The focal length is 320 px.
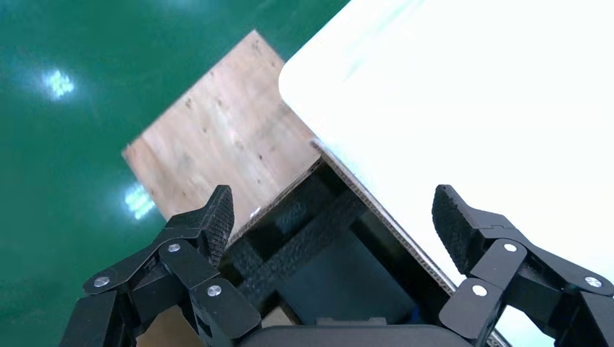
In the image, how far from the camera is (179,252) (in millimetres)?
104

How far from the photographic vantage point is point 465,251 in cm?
12.4

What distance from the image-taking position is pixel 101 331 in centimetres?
7.6

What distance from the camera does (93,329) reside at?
7.6 centimetres
